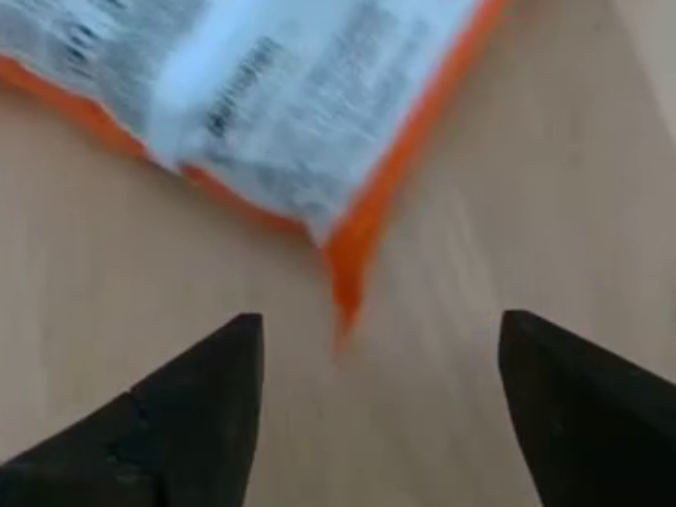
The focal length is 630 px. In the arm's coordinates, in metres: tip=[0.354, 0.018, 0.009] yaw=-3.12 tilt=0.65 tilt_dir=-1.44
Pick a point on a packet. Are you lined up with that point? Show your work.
Packet: pixel (241, 18)
Going straight down, the gripper lands at: (379, 345)
Gap right in the picture ~ -0.023 m
Gap up in the picture ~ 0.053 m
Picture right, in the arm's axes = (cos(yaw), sin(yaw)) = (cos(-3.12), sin(-3.12)) = (-1.000, -0.022)
Picture up, in the arm's axes = (-sin(yaw), cos(yaw)) = (0.022, -1.000)
Move = gap right * picture right + gap up * picture up = -0.023 * (-1.000, -0.022) + 0.053 * (0.022, -1.000) = (0.024, -0.052) m
Target = tip + move = (0.354, 0.018) + (0.024, -0.052) = (0.378, -0.034) m
Distance to move = sqrt(0.024**2 + (-0.052)**2) = 0.057 m
Lined up (within 0.02 m)? 0.057 >= 0.02, so no
